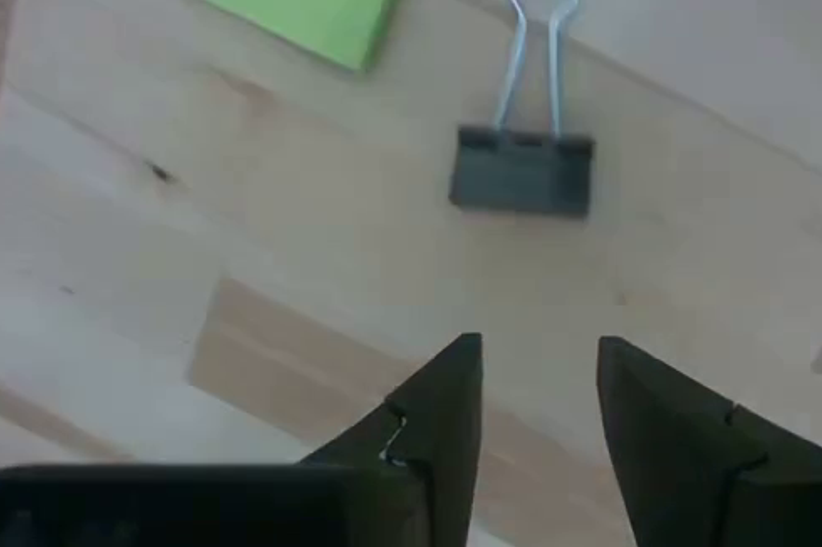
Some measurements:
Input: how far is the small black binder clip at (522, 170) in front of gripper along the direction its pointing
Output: I'd say 3.7 cm.
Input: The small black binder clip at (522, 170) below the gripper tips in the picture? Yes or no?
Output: No.
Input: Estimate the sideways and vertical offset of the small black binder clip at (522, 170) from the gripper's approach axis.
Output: It's 0.3 cm left and 2.9 cm up in the gripper's frame.
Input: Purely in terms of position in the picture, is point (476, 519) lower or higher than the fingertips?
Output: In the picture, point (476, 519) appears lower than the fingertips.
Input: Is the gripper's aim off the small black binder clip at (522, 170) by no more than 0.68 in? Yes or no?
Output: No
